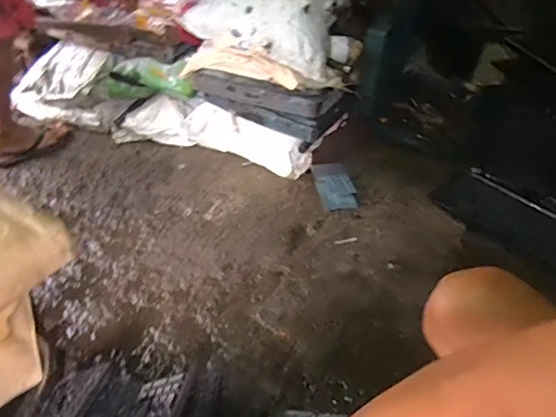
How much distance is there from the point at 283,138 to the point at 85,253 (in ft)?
1.988

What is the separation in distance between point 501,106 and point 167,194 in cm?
111.0

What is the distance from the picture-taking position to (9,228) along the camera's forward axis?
76.7 centimetres

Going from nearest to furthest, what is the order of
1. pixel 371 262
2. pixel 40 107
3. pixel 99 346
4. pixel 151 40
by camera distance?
pixel 99 346 < pixel 371 262 < pixel 151 40 < pixel 40 107

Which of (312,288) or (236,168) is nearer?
(312,288)

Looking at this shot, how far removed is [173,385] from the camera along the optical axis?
833 mm

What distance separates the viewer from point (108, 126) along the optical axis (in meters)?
1.690

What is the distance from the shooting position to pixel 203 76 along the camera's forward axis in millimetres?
1376

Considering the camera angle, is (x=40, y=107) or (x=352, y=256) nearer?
(x=352, y=256)

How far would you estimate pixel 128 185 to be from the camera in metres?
1.489

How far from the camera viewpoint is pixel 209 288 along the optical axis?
1.139 metres

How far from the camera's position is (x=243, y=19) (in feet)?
4.436

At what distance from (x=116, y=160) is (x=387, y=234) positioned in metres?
0.890

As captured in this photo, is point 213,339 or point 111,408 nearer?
point 111,408

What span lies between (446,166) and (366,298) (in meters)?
0.576

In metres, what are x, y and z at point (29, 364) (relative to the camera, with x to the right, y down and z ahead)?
(-0.424, 0.267, 0.845)

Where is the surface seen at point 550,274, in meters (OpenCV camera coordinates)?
(0.643, 0.157, 1.170)

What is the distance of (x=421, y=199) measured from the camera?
1331 mm

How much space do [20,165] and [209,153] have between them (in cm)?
59.7

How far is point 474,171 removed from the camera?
135.6cm

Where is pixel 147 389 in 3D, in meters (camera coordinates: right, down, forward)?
(-0.226, 0.312, 0.854)

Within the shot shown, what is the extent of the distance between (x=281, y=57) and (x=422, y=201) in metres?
0.558

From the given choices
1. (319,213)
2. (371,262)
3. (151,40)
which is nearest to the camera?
(371,262)
